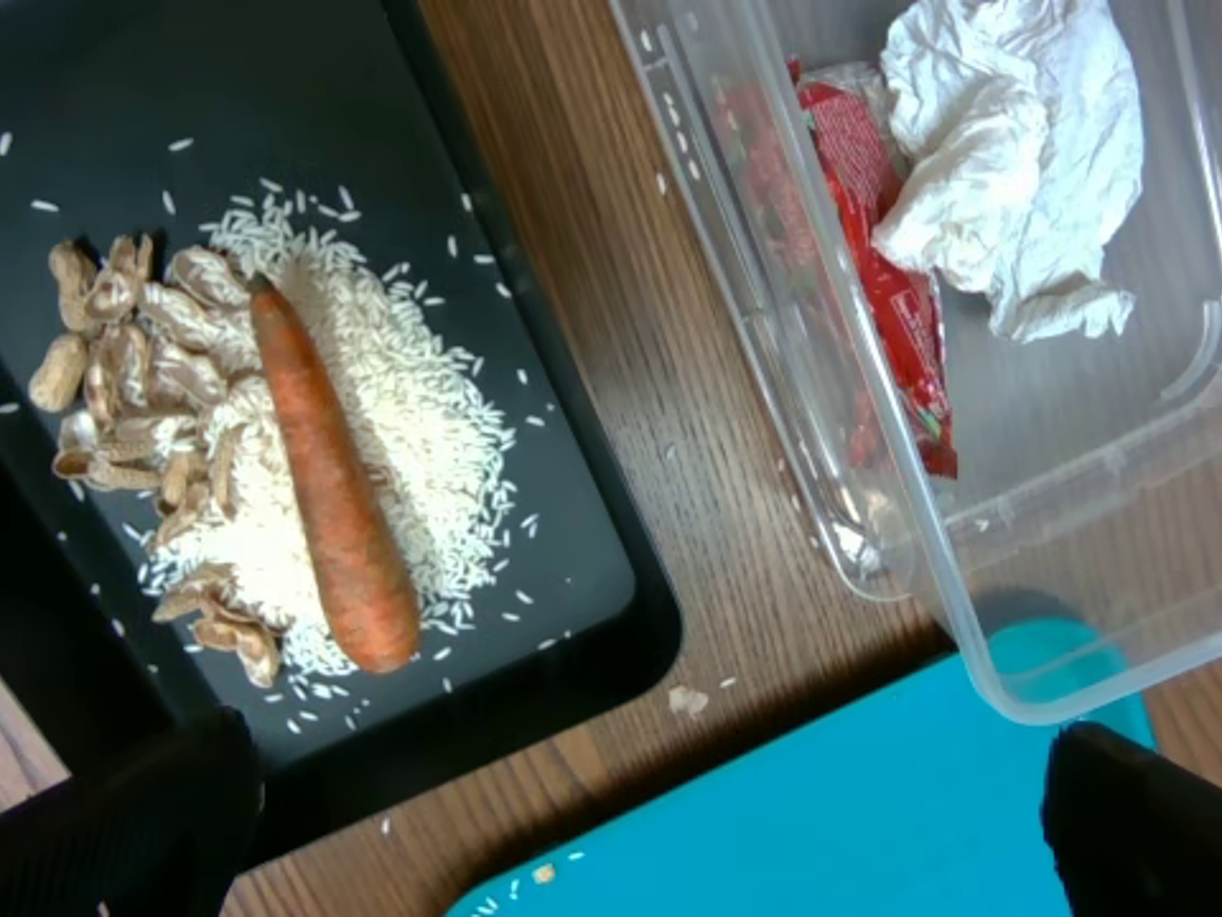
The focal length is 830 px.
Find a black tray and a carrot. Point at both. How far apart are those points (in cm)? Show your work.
Black tray: pixel (309, 100), depth ≈ 24.5 cm
Carrot: pixel (365, 587), depth ≈ 25.4 cm
Difference across the image ≈ 14.7 cm
Depth difference = 25.4 - 24.5 = 0.9 cm
Total distance = sqrt(difference across the image^2 + depth difference^2) = sqrt(14.7^2 + 0.9^2) = 14.7 cm
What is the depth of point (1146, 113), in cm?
28.4
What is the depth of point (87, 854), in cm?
6.8
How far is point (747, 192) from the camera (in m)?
0.26
